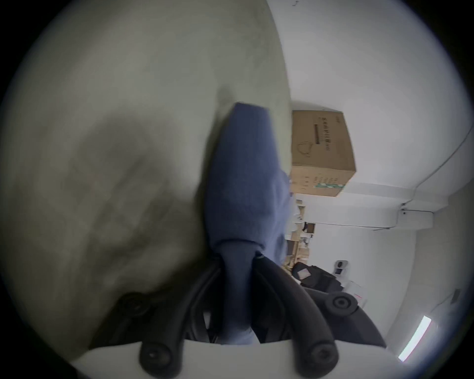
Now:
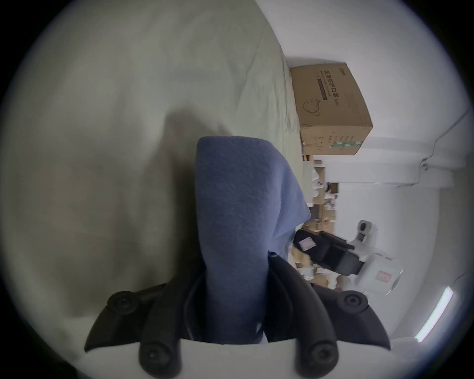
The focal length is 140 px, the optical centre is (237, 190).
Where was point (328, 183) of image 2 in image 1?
[306, 222]
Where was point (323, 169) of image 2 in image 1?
[303, 208]
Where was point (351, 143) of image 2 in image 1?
[334, 186]
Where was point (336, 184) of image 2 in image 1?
[313, 224]
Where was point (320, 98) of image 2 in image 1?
[313, 142]
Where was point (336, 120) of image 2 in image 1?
[324, 163]
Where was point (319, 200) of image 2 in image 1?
[295, 237]
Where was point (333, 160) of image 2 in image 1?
[313, 202]
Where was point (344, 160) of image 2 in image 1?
[324, 202]
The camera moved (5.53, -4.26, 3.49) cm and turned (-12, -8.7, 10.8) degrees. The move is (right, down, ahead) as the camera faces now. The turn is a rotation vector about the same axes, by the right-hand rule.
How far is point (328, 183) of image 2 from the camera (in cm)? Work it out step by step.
Match in image 1: (306, 222)
Lens distortion: too large to triangulate
Estimated depth ≈ 259.9 cm
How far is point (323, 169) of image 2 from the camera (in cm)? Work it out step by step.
Match in image 1: (303, 208)
Lens distortion: too large to triangulate
Estimated depth ≈ 165.0 cm
